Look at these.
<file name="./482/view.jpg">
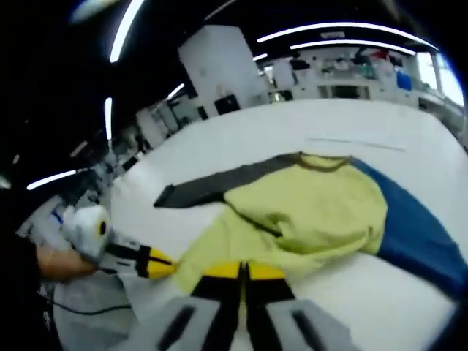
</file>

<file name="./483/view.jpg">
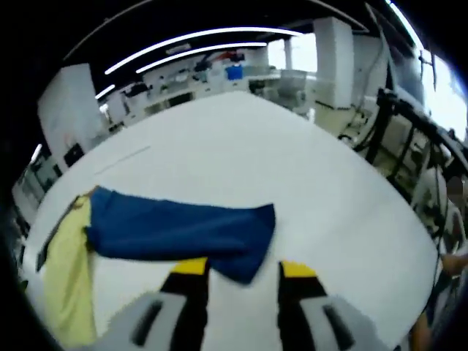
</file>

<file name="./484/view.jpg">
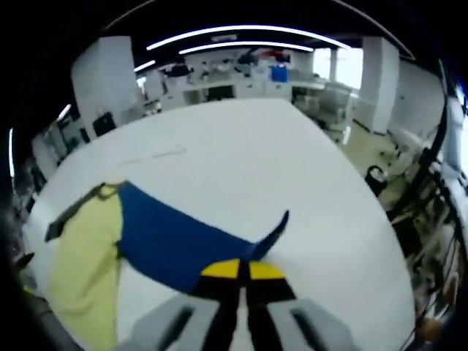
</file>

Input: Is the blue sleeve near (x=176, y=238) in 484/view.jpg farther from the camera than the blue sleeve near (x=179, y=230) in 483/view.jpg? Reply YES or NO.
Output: YES
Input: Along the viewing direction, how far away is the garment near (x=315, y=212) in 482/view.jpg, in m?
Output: about 0.180 metres
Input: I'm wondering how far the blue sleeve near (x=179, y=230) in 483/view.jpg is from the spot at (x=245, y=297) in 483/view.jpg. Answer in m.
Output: about 0.102 metres
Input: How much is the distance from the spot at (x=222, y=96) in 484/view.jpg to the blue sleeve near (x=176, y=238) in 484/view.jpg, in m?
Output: about 3.102 metres
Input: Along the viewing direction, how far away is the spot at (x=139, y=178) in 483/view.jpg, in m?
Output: about 0.265 metres
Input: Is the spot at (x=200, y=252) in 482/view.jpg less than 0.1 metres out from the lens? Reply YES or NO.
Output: NO
